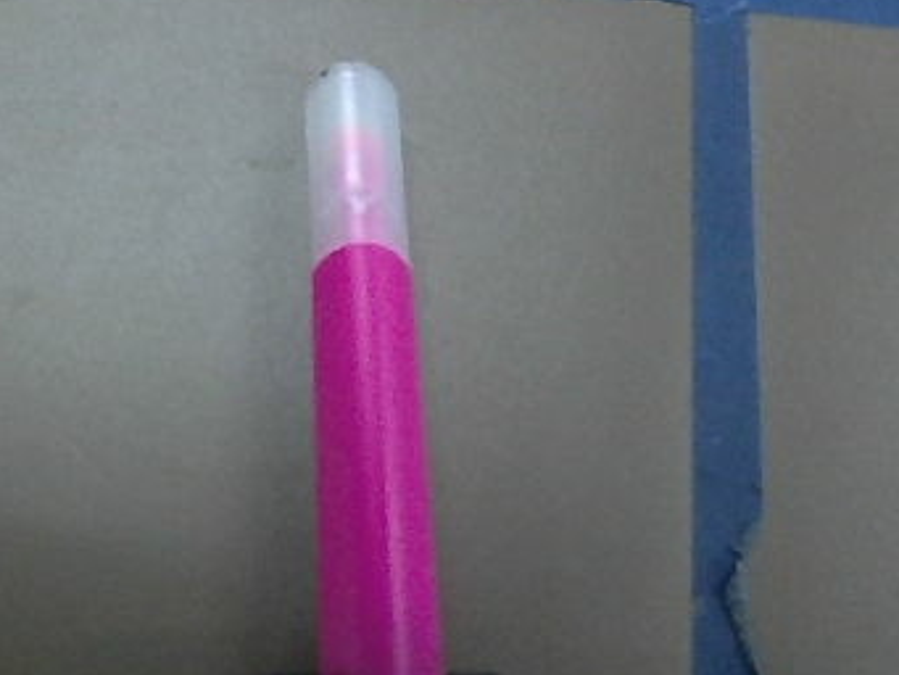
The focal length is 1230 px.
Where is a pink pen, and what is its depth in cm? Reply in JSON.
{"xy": [378, 642], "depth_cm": 14.8}
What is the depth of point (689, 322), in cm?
19.0
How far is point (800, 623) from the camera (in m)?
0.166
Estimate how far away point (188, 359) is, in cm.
18.8
